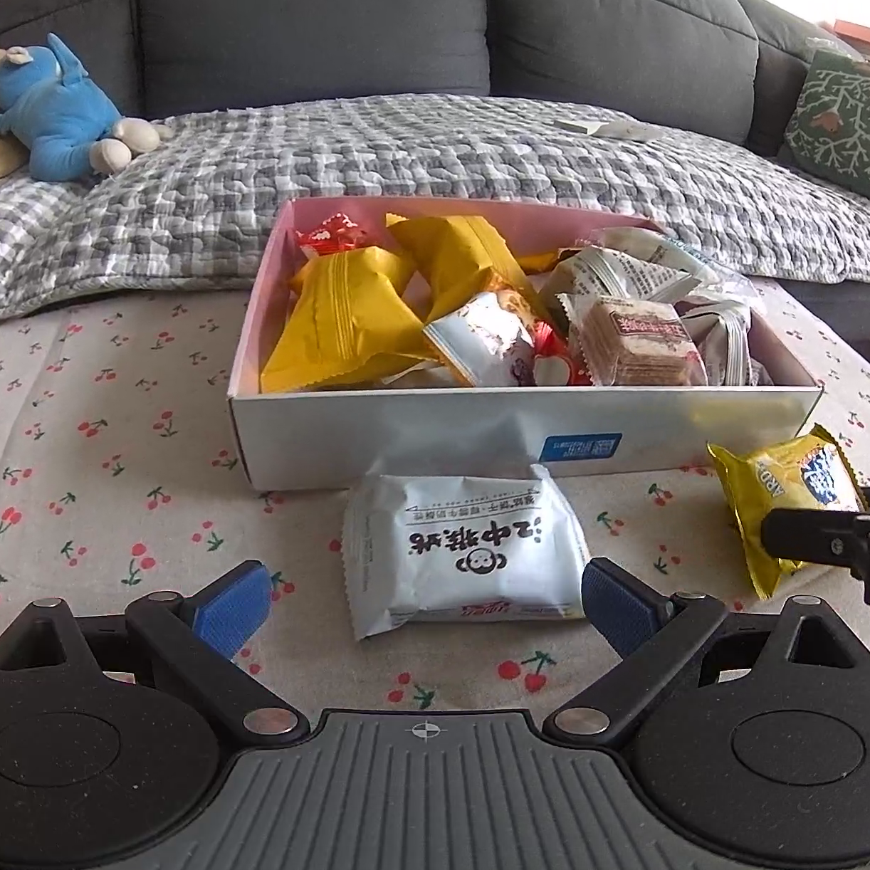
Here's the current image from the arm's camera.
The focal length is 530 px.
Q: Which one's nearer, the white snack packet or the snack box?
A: the white snack packet
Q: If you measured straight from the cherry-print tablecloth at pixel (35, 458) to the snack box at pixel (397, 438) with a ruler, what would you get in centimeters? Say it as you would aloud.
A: eighteen centimetres
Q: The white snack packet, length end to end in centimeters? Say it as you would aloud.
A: eight centimetres
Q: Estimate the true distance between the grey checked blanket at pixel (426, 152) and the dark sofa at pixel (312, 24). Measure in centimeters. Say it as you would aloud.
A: forty-nine centimetres
